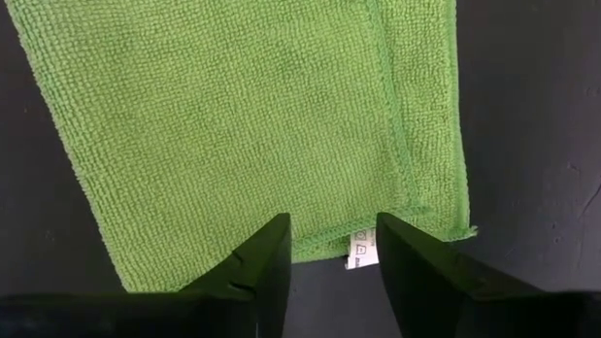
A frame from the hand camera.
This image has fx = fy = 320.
Query: Work out how far the point at (264, 45) is from the camera's viewpoint.
Result: Depth: 12.8cm.
Query: what is distance of the point at (288, 27) to the camera
Result: It's roughly 12.9cm from the lens.
Query: Camera-to-point at (37, 147) range?
Result: I'd estimate 12.6cm.
Query: How far does the camera sit from the small white label @ (359, 251)?
Result: It's about 14.6cm away.
Query: i need the depth for the point at (281, 142)
Result: The camera is 13.8cm from the point at (281, 142).
